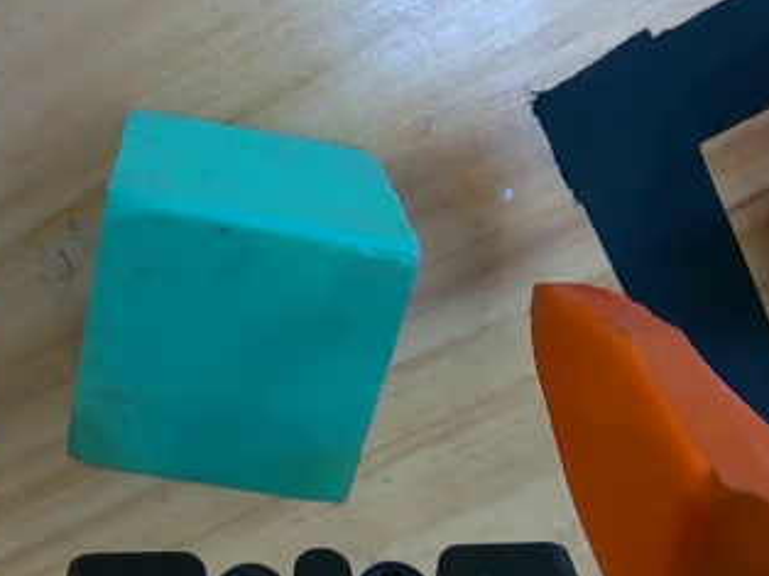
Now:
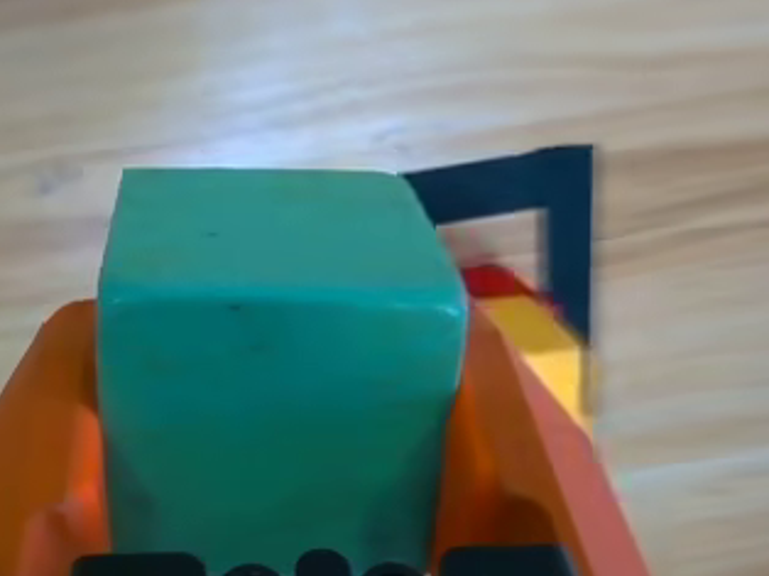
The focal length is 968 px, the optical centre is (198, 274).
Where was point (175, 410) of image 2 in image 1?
moved
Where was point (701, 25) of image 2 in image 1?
out of view
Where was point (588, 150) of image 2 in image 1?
out of view
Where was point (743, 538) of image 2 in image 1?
out of view
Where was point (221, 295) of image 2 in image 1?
moved
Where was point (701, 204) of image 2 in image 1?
out of view
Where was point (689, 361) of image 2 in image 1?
out of view
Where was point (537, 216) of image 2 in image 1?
out of view
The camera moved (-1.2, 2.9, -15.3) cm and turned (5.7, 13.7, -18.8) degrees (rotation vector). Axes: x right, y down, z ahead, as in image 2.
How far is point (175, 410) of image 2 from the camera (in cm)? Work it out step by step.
Match in image 1: it moved, so can't triangulate
Depth by eye ~ 11.2 cm
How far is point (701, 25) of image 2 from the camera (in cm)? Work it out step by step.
Match in image 1: out of view, so can't triangulate
Depth by eye ~ 30.9 cm
